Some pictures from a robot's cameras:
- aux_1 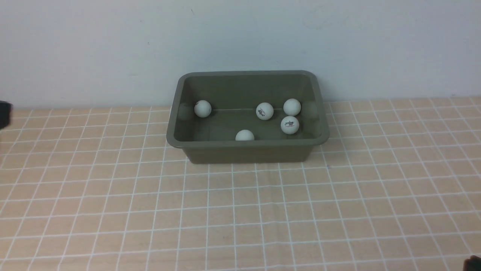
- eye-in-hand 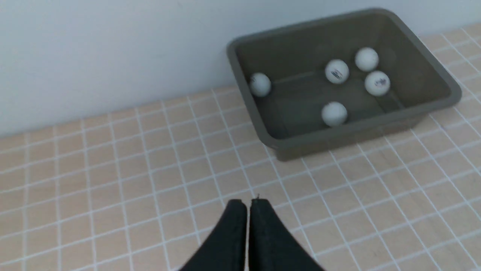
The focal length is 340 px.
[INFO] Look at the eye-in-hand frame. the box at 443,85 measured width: 12.0 inches.
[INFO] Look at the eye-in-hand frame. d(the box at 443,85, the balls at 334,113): 6.3 inches.
